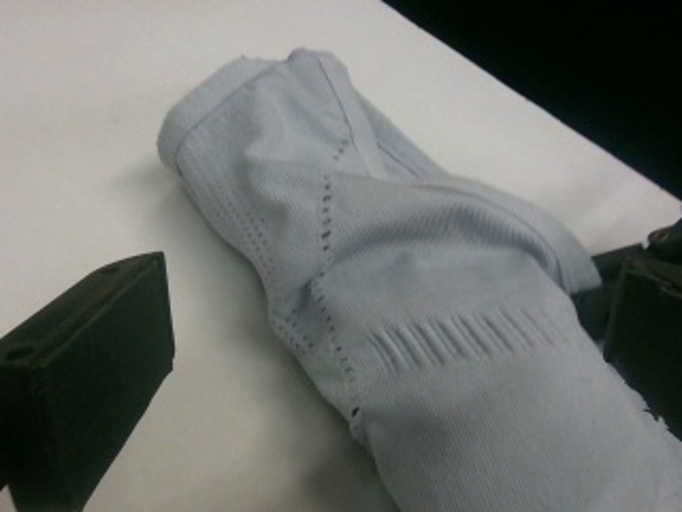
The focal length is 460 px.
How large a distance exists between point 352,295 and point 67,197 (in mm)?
144

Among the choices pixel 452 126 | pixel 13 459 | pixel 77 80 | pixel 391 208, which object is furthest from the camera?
pixel 452 126

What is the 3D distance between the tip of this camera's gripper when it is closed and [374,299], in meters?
0.045

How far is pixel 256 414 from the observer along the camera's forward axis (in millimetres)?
170

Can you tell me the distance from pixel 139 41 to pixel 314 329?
253 mm

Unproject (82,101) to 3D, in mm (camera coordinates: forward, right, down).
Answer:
(254, -143, -85)

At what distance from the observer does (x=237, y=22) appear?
35.8 centimetres

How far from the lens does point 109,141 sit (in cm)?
23.9

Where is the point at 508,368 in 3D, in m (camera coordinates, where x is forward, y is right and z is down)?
(0.123, 0.045, 0.030)

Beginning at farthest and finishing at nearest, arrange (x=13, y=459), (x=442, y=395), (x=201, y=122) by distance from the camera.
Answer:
1. (x=201, y=122)
2. (x=442, y=395)
3. (x=13, y=459)

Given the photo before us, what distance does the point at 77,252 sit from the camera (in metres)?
0.194

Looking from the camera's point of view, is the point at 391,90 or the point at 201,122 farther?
the point at 391,90

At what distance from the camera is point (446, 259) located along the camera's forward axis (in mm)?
159

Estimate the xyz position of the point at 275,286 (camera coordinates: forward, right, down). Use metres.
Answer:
(0.175, -0.024, 0.012)

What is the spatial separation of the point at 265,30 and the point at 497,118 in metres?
0.194

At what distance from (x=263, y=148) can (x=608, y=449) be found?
0.491 ft

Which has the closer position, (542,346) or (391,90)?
(542,346)

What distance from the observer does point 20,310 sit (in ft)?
0.563

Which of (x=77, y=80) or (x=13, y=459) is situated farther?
(x=77, y=80)

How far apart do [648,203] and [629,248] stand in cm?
16.8

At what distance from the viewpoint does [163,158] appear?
0.198 meters

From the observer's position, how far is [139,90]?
0.273 m

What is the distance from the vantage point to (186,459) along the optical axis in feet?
0.506

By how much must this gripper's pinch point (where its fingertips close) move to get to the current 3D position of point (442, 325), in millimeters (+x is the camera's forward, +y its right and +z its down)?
(27, 19, 14)

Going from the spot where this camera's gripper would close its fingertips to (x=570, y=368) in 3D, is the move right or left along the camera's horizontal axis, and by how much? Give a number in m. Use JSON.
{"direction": "right", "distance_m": 0.048}

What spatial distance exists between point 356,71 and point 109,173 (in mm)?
207

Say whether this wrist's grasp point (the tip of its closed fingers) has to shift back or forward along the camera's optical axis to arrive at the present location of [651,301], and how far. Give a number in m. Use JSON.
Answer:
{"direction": "back", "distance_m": 0.040}
